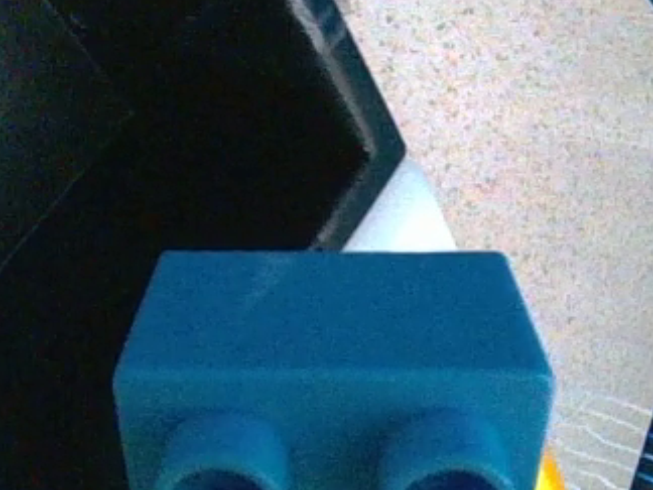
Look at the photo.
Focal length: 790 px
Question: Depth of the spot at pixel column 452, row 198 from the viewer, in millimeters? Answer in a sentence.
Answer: Looking through the camera, the spot at pixel column 452, row 198 is about 335 mm away.

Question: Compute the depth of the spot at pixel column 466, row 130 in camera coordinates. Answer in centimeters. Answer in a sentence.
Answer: Measured from the camera, the spot at pixel column 466, row 130 is 33.1 cm away.

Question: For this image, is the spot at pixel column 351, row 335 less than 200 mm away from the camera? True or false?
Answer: True.

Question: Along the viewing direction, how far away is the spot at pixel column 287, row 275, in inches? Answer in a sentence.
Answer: Looking through the camera, the spot at pixel column 287, row 275 is about 2.8 in away.

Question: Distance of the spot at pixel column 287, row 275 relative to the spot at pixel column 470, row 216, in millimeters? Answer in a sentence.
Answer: Going straight from the spot at pixel column 470, row 216 to the spot at pixel column 287, row 275 covers 289 mm.

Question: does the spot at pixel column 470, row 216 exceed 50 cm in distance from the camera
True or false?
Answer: False.

